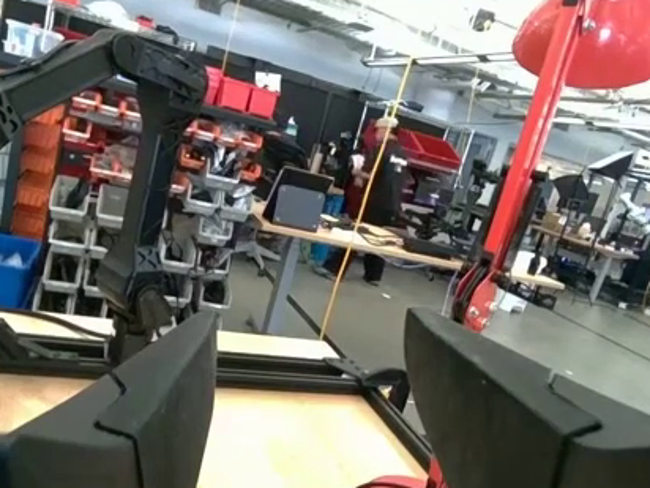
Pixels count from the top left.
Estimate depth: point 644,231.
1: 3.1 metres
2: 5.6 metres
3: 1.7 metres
2
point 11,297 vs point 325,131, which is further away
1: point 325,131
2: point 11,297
1
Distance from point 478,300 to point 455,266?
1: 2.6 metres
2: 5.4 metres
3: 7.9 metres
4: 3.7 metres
1
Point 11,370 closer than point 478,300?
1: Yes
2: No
2
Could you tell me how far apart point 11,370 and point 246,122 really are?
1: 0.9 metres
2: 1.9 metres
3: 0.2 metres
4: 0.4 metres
2
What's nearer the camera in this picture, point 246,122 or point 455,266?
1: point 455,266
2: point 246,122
2
